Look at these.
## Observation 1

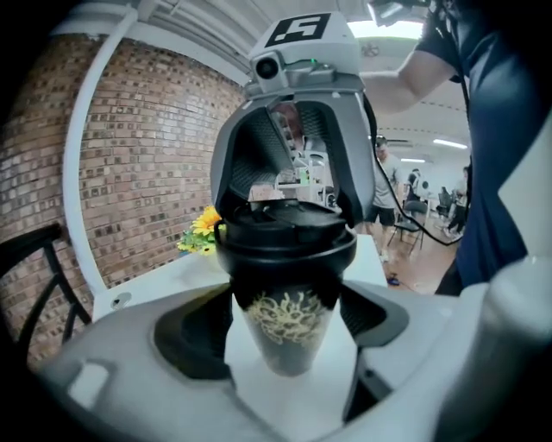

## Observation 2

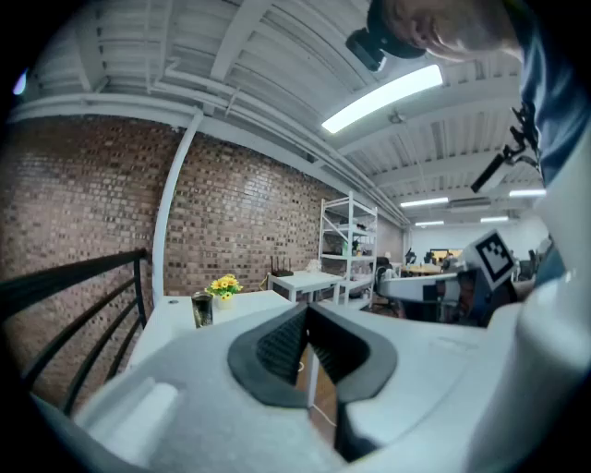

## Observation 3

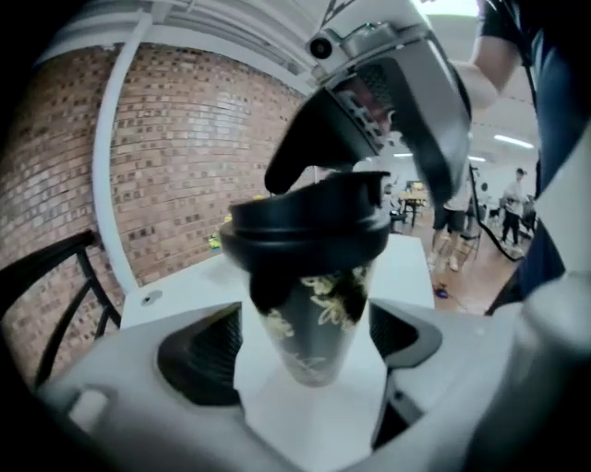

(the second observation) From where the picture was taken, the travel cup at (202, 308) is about 386 mm away.
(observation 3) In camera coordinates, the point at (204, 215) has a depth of 899 mm.
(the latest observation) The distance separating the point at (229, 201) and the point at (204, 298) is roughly 964 mm.
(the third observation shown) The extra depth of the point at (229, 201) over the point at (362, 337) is 879 mm.
